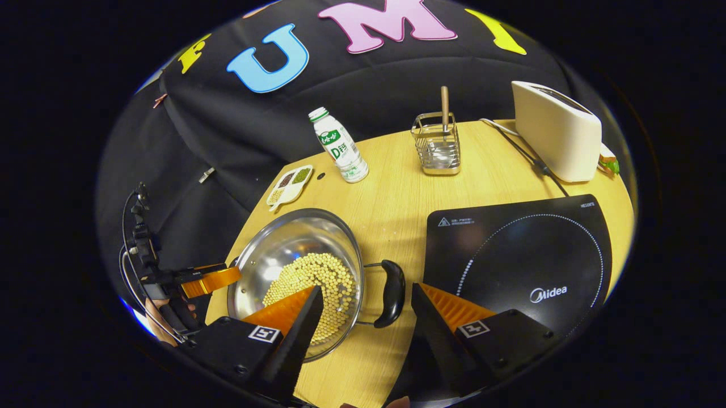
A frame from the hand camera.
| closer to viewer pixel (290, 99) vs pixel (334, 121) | Pixel (334, 121) |
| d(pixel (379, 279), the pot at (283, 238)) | 191 mm |
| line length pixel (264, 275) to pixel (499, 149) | 573 mm |
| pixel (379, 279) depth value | 238 mm |
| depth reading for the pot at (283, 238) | 309 mm |
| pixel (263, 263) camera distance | 299 mm |
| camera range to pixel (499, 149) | 303 mm |
